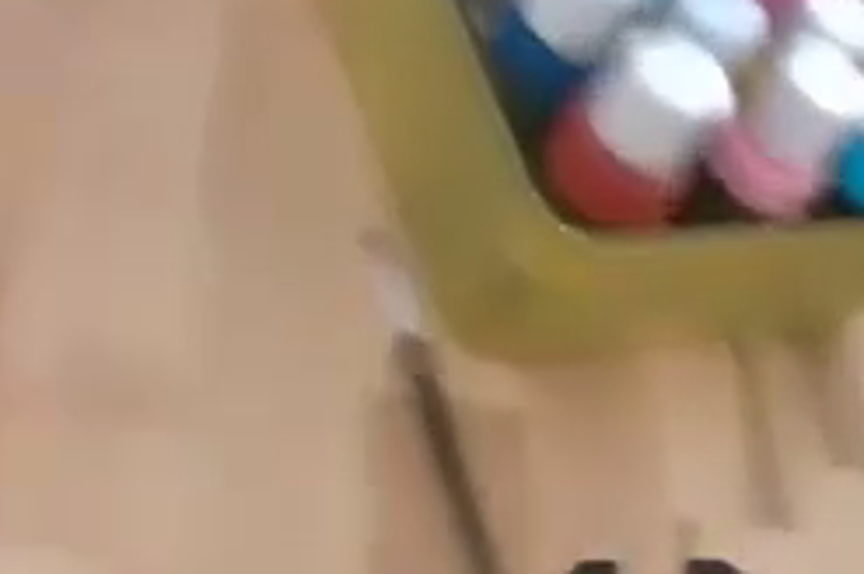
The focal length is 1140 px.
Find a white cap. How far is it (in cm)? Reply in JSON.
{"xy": [666, 103], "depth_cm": 27.0}
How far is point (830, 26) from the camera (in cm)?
31.1
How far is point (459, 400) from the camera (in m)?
0.316
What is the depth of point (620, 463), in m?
0.331
